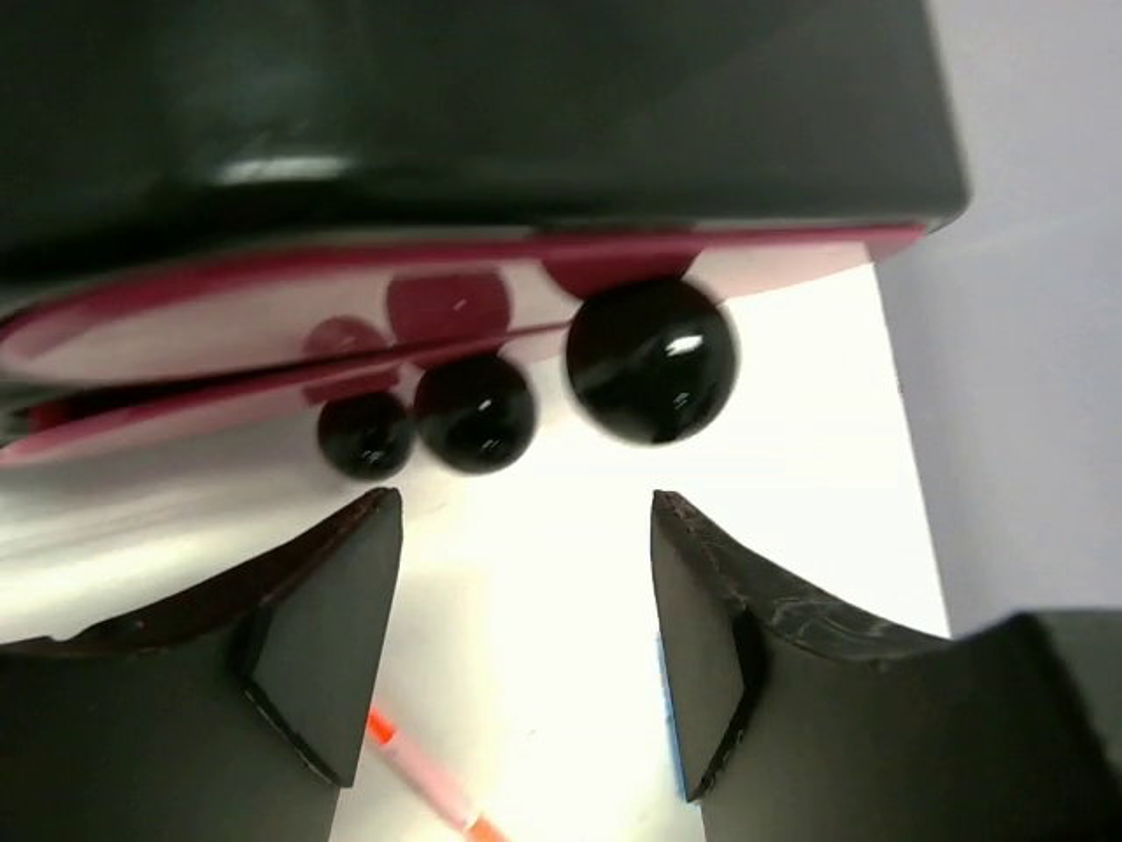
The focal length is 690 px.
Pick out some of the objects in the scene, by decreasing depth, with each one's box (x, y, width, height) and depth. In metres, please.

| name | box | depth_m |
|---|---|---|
| orange pen | [366, 709, 142, 133] | 0.244 |
| black ball | [317, 393, 97, 88] | 0.205 |
| black ball | [414, 354, 122, 121] | 0.161 |
| black ball | [566, 279, 172, 165] | 0.108 |

